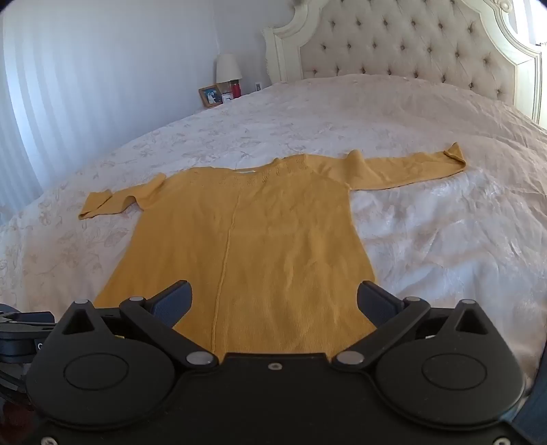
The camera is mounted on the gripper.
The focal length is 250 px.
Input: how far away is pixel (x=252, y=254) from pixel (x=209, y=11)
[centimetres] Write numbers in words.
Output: Two hundred nineteen centimetres
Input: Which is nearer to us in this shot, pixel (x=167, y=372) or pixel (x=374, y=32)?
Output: Pixel (x=167, y=372)
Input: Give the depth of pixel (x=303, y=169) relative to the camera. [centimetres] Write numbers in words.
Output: Fifty-three centimetres
